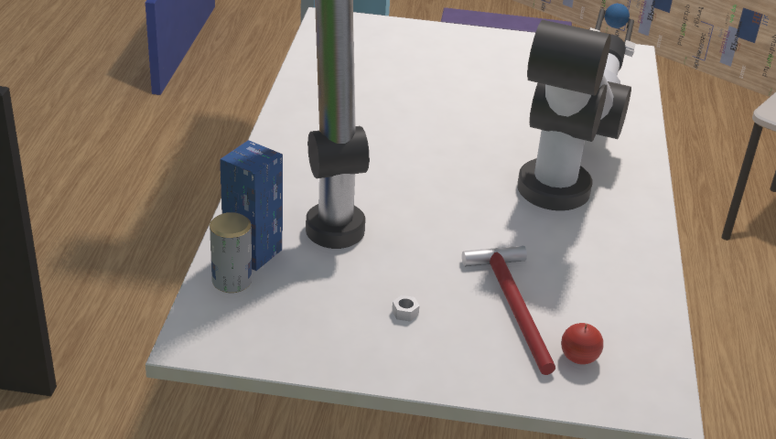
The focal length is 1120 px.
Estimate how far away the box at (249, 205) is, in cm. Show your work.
Real size ≈ 10.0 cm
Edges: (221, 205), (282, 205)
Size in the image = 282 − 221 = 61 px
Distance from the camera = focal length × real size / size in the image = 1120 × 10.0 / 61 = 183.6 cm
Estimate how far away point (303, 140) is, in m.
2.245
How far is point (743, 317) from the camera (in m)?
3.293
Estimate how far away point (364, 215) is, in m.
1.995
